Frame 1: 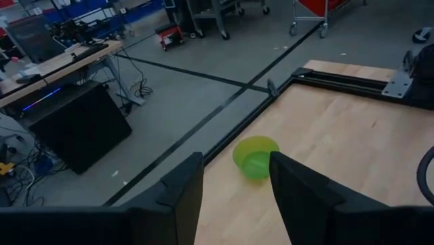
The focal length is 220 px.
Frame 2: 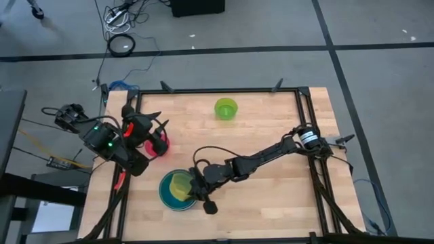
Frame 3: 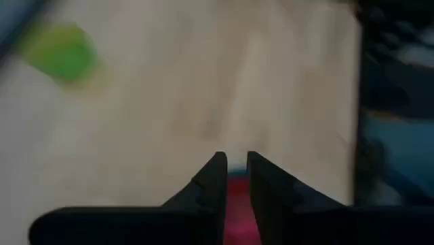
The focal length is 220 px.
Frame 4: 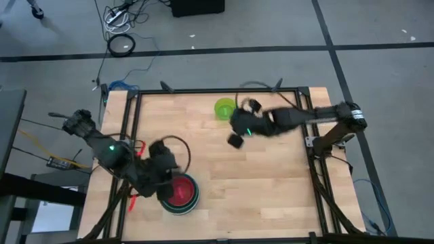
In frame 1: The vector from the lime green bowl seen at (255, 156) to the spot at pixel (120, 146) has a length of 5.9 feet.
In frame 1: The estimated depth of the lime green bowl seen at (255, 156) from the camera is 2.0 feet.
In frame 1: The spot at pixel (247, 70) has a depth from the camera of 8.5 feet.
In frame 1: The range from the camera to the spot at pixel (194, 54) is 11.1 feet.
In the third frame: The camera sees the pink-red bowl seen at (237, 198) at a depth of 1.2 feet.
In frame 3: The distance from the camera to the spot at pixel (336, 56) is 1.7 feet.
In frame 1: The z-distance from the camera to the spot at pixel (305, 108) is 2.3 feet.
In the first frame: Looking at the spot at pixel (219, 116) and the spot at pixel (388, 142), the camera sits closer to the spot at pixel (388, 142).
